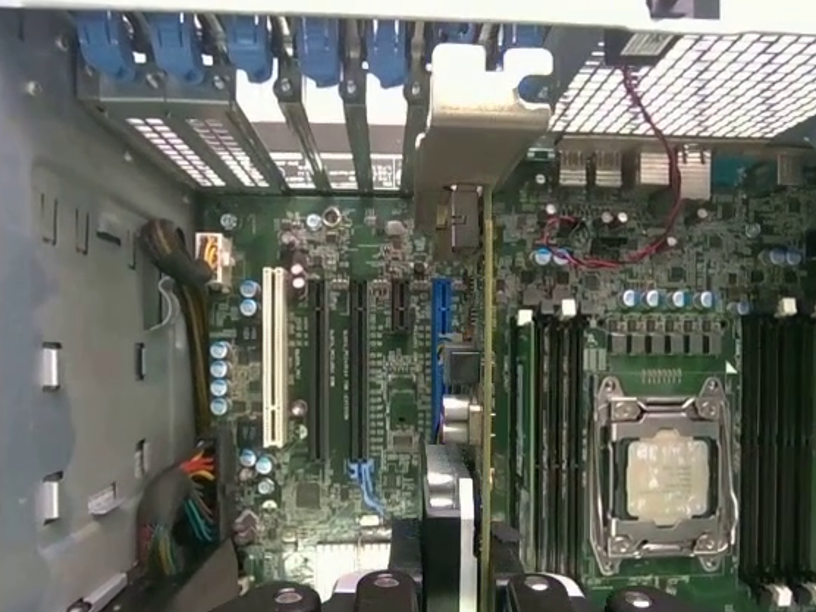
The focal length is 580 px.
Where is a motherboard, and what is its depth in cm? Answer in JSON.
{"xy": [336, 263], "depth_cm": 29.0}
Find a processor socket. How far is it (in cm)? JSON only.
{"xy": [667, 482], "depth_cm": 29.4}
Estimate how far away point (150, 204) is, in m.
0.234
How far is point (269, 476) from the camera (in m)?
0.288
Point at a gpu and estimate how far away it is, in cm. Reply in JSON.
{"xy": [457, 507], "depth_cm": 12.6}
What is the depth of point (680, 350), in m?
0.294
